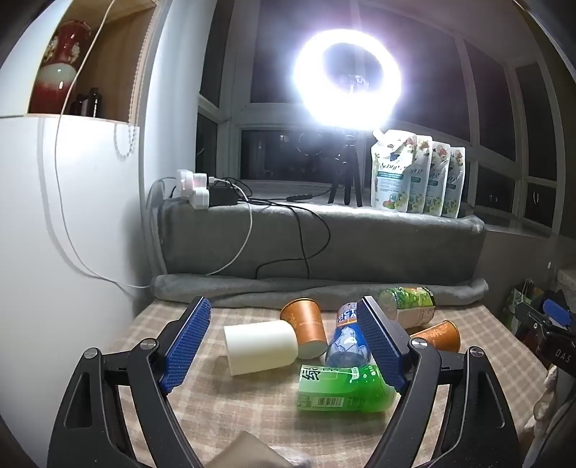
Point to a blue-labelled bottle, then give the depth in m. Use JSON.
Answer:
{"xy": [346, 341], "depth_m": 0.268}

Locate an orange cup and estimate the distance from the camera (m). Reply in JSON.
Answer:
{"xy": [304, 324], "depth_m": 0.318}

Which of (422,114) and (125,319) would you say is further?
(422,114)

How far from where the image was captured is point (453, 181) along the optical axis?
1.662 ft

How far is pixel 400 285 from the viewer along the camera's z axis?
0.43 meters

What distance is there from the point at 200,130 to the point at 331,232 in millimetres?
823

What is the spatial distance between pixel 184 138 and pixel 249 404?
709 millimetres

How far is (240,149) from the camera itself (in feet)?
3.76

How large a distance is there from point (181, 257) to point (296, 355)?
0.34 meters

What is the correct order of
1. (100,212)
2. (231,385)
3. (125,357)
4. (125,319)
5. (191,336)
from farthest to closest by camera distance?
(125,319)
(100,212)
(231,385)
(191,336)
(125,357)

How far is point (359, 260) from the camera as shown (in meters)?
0.45

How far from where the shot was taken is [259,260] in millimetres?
462

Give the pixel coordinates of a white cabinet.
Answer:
(54, 252)

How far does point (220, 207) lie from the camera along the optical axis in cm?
44.2

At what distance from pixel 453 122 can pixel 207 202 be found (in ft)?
5.13

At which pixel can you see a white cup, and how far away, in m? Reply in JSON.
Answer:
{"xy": [261, 346], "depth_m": 0.263}

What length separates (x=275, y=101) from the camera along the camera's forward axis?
103.9 centimetres

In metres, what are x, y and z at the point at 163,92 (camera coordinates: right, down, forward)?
(-0.316, -0.386, 0.424)

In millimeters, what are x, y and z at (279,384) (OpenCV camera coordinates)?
(-5, 203, 262)

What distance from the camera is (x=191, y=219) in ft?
1.46

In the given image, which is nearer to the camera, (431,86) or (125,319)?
(125,319)

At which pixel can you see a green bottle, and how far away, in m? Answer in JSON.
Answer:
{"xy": [341, 390], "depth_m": 0.202}
